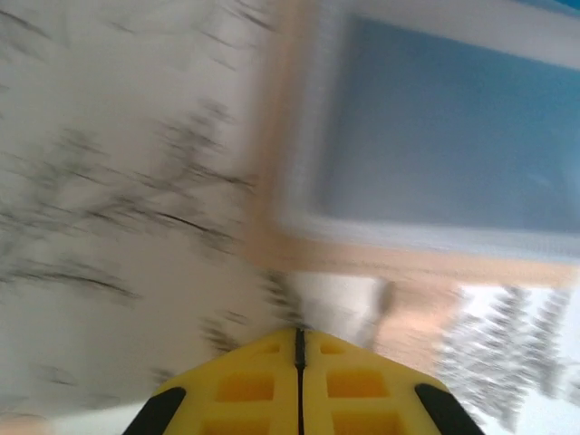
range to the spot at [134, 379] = 0.09 meters.
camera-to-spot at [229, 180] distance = 0.08 meters.
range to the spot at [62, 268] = 0.07 meters.
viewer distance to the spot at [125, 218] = 0.07 meters.
